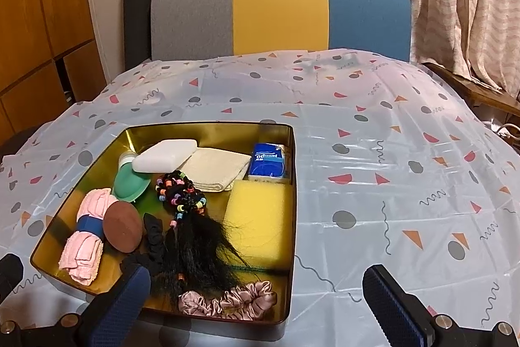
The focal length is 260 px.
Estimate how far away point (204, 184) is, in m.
0.311
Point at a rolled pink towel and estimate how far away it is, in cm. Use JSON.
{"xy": [87, 237], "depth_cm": 23.6}
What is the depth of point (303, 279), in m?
0.244
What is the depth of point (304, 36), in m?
0.870
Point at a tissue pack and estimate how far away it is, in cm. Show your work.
Location: (268, 160)
Endpoints: (251, 160), (289, 164)
Span in pixels = √((289 - 251)² + (164 - 160)²) = 38 px
Real span ≈ 5.0 cm
Depth = focal length × real span / span in pixels = 260 × 5.0 / 38 = 34.2 cm
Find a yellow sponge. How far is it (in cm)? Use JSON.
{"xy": [260, 223], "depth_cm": 25.1}
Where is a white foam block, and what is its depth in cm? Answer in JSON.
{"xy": [165, 156], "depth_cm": 30.0}
